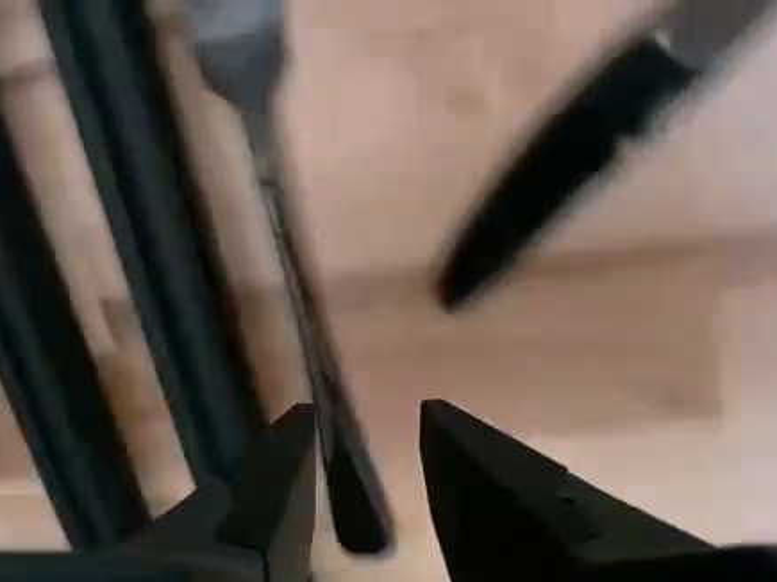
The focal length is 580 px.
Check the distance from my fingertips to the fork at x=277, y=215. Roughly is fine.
around 7 centimeters
